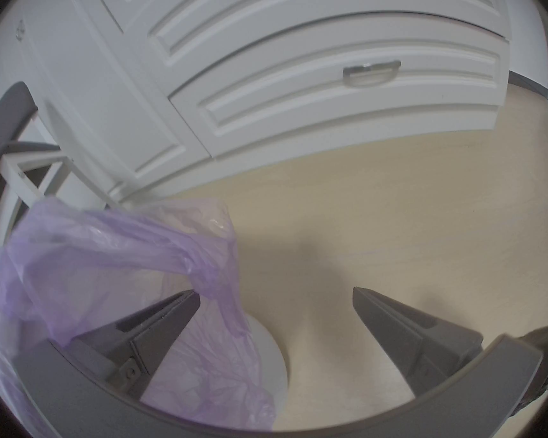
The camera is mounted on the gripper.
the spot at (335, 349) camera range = 16.8 centimeters.
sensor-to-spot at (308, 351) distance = 17.9 centimeters.
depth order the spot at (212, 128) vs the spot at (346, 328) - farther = The spot at (212, 128).
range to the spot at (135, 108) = 27.3 centimeters.
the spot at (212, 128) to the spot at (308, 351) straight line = 44.7 centimeters.
